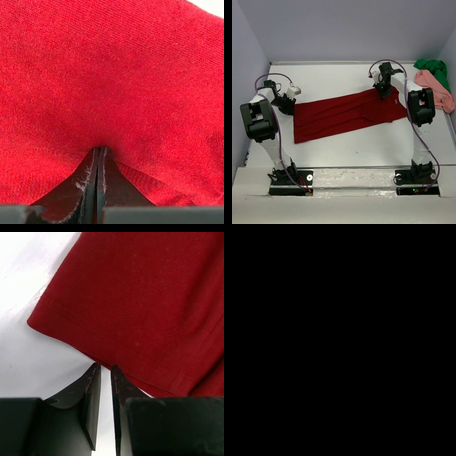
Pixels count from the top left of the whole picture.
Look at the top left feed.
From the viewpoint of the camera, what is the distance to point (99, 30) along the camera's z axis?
109mm

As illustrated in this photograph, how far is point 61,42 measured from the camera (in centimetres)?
11.0

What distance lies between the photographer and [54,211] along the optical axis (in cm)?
7.1

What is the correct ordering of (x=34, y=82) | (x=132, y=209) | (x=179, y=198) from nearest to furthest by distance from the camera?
(x=132, y=209) → (x=34, y=82) → (x=179, y=198)

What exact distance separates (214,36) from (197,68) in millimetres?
14

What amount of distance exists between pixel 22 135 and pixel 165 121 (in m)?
0.07

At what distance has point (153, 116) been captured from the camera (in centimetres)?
12.6

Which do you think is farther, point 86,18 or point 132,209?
point 86,18

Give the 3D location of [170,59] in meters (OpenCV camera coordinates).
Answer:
(0.023, -0.021, 0.115)

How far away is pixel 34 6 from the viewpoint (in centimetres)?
10.5

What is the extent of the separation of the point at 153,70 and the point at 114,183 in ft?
0.16

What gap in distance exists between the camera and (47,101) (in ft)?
0.40

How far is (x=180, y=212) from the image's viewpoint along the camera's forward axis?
33 mm

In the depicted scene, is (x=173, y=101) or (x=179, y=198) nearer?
(x=173, y=101)

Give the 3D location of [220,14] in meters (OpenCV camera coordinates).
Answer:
(0.045, -0.040, 0.119)

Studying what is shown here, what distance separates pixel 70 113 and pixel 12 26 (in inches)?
1.68

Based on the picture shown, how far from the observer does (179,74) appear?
0.12 m
